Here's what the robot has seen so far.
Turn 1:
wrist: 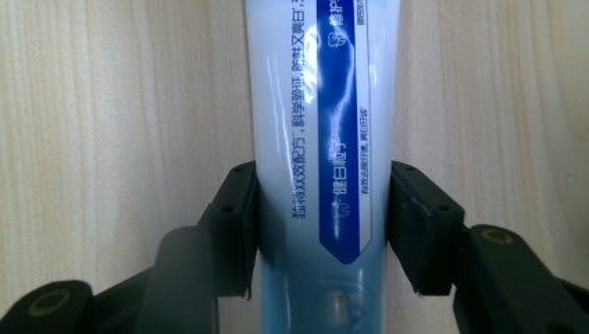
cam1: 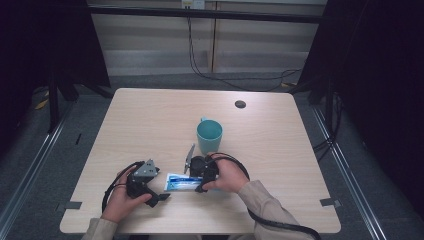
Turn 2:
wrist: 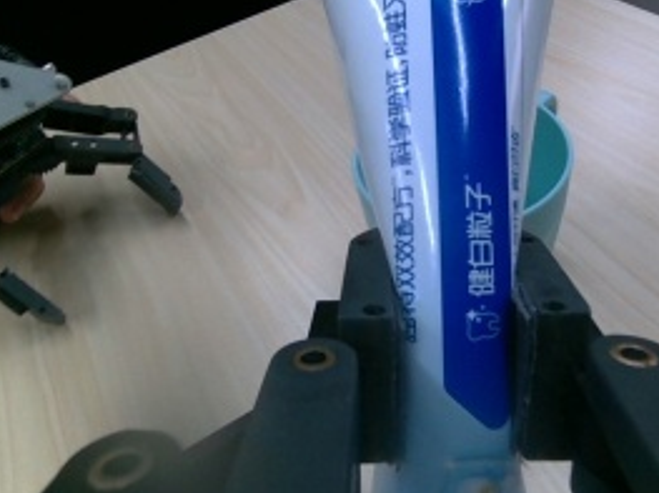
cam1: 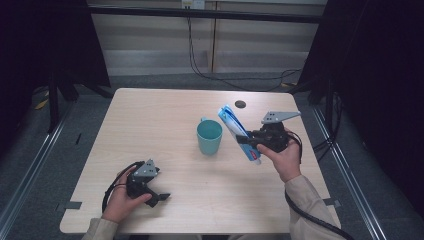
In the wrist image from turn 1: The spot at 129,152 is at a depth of 111 mm.
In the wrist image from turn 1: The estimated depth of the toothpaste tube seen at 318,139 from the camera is 73 mm.
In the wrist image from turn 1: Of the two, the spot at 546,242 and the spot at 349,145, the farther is the spot at 546,242.
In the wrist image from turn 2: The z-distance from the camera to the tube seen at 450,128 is 80 mm.
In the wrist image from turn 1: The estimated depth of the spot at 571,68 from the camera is 106 mm.
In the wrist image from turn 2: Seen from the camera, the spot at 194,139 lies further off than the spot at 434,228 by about 357 mm.
